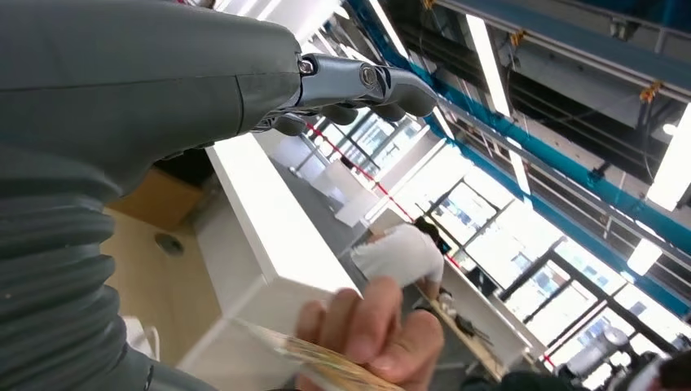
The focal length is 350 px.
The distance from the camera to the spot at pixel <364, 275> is 233 cm.
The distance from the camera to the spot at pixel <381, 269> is 231 cm.
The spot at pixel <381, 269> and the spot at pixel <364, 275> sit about 12 cm from each other.
